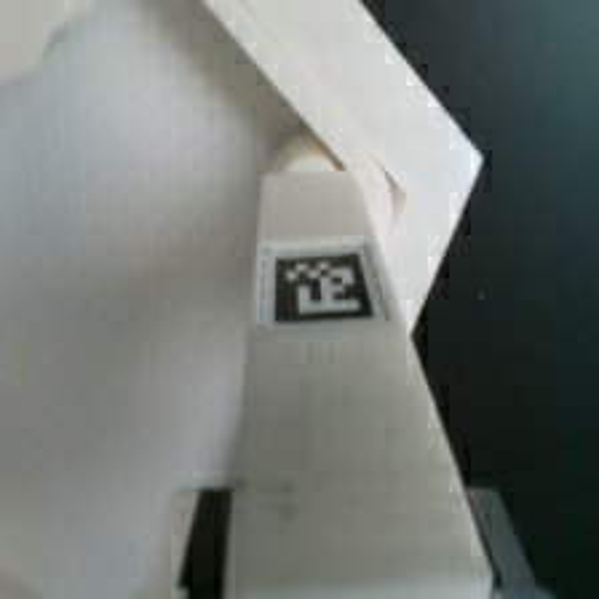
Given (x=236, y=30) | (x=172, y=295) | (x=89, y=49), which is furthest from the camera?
(x=172, y=295)

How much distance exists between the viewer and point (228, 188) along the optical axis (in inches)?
6.83

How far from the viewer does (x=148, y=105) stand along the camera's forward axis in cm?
16.4

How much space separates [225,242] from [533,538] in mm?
187

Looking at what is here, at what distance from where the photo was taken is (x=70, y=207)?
169 mm

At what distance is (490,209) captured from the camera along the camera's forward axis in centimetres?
18.9

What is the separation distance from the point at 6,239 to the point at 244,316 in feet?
0.314

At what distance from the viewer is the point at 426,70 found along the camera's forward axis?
17.4 centimetres

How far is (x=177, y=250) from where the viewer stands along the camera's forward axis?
0.177m

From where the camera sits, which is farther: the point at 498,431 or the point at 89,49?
the point at 498,431

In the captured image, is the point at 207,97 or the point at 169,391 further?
the point at 169,391

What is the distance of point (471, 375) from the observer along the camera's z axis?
20.6 centimetres

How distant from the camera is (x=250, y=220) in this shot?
6.97 inches

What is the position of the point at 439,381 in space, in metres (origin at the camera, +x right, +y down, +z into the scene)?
(0.066, 0.024, 0.205)

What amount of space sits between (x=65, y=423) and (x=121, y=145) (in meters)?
0.076

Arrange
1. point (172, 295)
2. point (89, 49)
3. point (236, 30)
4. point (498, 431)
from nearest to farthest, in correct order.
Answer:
point (236, 30) < point (89, 49) < point (172, 295) < point (498, 431)

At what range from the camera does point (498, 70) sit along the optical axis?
17.7 cm

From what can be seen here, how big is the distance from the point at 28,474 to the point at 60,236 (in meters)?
0.067

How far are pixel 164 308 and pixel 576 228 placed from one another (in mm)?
187

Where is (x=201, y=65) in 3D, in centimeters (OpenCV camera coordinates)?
(-3.9, -5.0, 16.3)

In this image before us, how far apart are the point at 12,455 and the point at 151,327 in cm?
7.2

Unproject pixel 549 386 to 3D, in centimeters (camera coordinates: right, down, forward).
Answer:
(12.2, 2.6, 21.1)

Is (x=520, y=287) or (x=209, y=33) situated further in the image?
(x=520, y=287)
